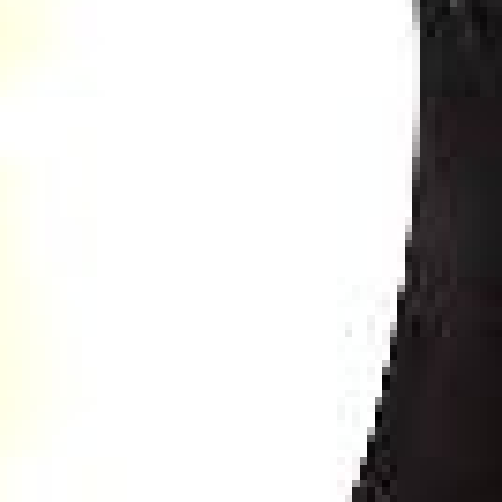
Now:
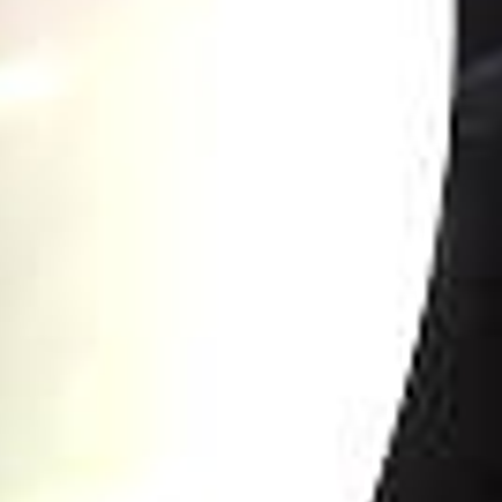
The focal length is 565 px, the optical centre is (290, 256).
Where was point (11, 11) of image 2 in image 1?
[55, 41]
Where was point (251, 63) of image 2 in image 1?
[246, 76]
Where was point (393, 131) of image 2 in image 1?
[368, 127]
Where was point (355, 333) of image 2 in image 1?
[345, 297]
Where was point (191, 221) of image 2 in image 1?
[203, 203]
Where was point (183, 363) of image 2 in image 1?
[202, 320]
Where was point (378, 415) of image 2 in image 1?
[370, 370]
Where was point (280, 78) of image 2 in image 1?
[271, 87]
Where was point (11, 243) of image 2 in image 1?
[62, 222]
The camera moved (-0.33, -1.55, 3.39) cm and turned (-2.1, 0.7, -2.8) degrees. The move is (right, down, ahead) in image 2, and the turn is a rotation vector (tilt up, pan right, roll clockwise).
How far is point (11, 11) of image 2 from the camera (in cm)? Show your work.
Match in image 1: (55, 41)
Lens distortion: too large to triangulate
Depth by eye ≈ 11.5 cm
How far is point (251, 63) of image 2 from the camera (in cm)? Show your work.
Match in image 1: (246, 76)
Lens distortion: too large to triangulate
Depth by eye ≈ 15.1 cm
